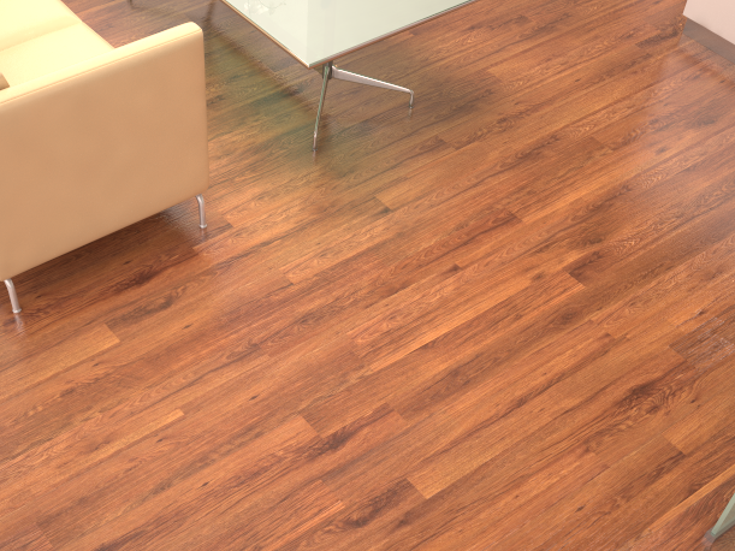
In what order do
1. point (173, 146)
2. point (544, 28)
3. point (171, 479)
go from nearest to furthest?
point (171, 479) → point (173, 146) → point (544, 28)

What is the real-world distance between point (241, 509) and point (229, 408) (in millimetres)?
403

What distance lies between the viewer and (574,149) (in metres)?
4.59

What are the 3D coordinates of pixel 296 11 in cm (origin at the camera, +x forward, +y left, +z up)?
(413, 27, 96)

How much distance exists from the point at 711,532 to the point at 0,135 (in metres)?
2.45

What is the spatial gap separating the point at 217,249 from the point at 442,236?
0.85 meters

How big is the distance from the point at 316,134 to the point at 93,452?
1.74 metres

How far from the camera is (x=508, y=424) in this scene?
3.47m

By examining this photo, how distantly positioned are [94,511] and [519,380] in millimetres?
1474

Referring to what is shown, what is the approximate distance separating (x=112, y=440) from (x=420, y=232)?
4.85 ft

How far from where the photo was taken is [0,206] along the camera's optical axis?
3370mm

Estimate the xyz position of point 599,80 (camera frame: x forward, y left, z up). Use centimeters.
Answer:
(497, -102, 85)

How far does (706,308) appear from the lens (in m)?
3.94

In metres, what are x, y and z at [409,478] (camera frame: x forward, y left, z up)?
(3.28, -0.13, -0.63)

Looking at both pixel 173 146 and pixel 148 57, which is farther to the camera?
pixel 173 146

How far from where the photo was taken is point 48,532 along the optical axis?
3.02 m

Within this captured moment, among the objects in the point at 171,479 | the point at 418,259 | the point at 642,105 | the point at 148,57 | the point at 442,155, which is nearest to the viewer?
the point at 171,479

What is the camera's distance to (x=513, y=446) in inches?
134

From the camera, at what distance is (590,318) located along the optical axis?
12.7 ft

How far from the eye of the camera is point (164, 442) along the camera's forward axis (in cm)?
331

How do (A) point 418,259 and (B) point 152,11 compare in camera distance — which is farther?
(B) point 152,11

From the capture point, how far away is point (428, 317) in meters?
3.81

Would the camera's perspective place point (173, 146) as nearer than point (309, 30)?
Yes
